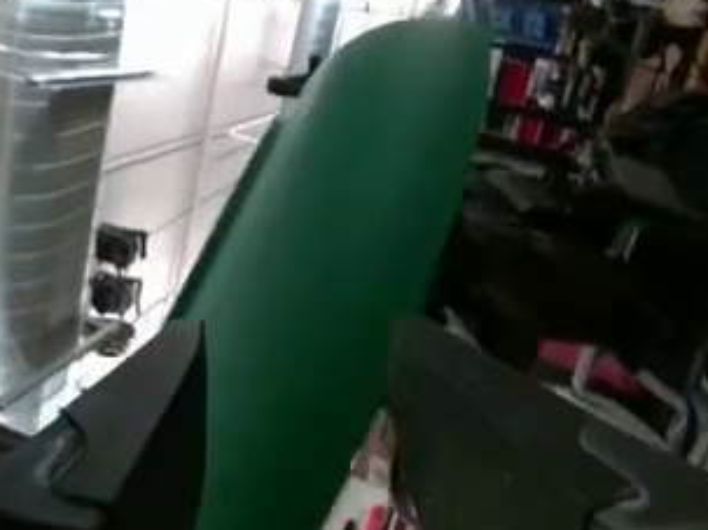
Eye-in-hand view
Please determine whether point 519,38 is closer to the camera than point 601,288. No
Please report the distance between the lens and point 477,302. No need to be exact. 0.37 metres
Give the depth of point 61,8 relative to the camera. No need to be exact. 2.39 metres
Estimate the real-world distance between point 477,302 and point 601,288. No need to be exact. 0.08 metres
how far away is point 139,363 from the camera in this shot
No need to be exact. 0.08 metres
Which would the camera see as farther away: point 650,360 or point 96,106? Point 96,106
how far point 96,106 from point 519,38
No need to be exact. 1.83 metres
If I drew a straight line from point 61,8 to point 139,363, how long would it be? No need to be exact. 2.64 metres
